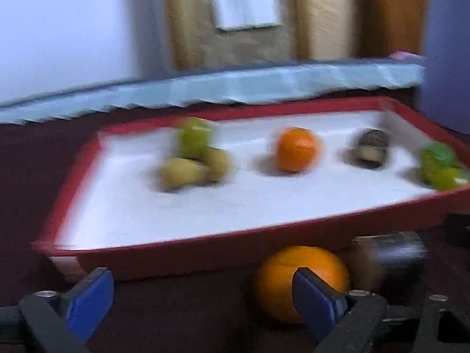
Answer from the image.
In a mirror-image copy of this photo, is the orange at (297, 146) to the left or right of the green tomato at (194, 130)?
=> left
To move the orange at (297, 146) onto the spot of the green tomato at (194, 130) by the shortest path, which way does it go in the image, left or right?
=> left
